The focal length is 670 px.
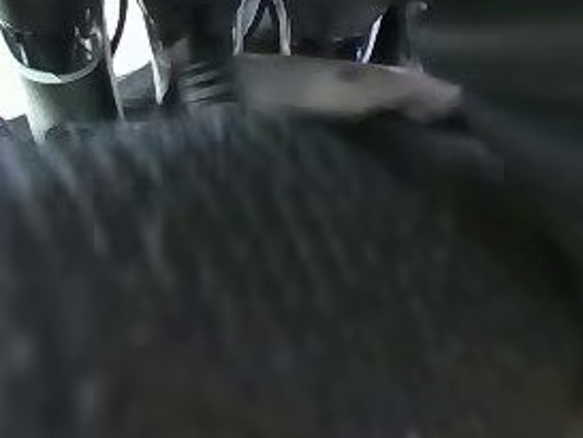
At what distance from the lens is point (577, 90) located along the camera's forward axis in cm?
6.6

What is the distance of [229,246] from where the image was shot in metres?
0.07

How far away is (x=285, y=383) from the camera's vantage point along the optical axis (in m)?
0.08

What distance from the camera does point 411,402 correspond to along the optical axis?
7.1cm

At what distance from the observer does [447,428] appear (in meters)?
0.07

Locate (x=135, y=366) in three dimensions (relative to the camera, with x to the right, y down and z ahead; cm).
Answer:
(-1.5, 1.3, 6.0)

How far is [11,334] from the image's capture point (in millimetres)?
59

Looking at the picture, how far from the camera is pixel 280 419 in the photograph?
75mm

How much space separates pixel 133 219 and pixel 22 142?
0.01m

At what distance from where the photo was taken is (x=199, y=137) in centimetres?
8.7

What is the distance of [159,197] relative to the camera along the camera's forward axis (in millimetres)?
77

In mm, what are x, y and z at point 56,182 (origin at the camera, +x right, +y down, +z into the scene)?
(-24, -4, 68)

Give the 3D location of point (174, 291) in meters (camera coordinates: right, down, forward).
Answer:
(-0.012, 0.007, 0.067)
